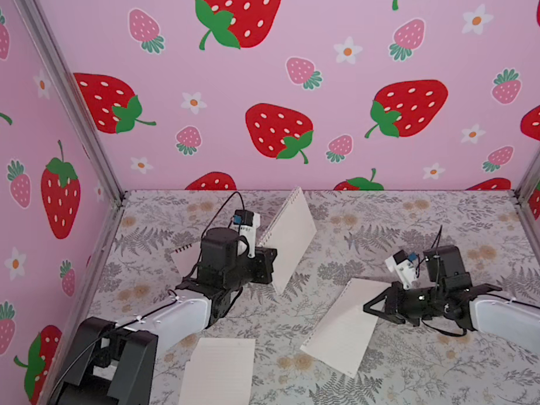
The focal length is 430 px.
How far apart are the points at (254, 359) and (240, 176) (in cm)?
54.4
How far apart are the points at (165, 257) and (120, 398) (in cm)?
66.1
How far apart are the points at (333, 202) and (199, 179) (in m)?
0.39
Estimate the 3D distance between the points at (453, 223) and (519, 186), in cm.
26.8
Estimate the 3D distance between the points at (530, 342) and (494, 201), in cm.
74.1
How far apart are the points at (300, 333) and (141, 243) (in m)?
0.49
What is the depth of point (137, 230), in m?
1.15
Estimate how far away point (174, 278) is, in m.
1.06
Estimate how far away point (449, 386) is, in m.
0.88
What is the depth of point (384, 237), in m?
1.13
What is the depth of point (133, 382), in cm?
46.8
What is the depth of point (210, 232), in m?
0.75
